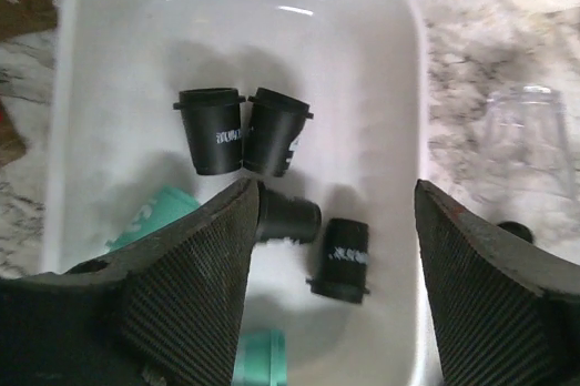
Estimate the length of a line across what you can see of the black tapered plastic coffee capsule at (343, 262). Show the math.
Actual size: about 4.3 cm
Edges: (335, 298), (354, 221)
Apparent size = sqrt((354 - 335)^2 + (298 - 221)^2) = 79 px
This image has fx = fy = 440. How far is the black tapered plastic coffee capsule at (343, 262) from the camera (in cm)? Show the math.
Distance from the camera = focal length * actual size / apparent size = 440 * 4.3 / 79 = 23.9 cm
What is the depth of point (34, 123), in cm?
21.8
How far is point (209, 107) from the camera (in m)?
0.21
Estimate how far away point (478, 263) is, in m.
0.08
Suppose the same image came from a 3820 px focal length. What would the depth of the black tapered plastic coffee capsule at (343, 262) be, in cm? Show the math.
Distance from the camera = focal length * actual size / apparent size = 3820 * 4.3 / 79 = 207.9 cm
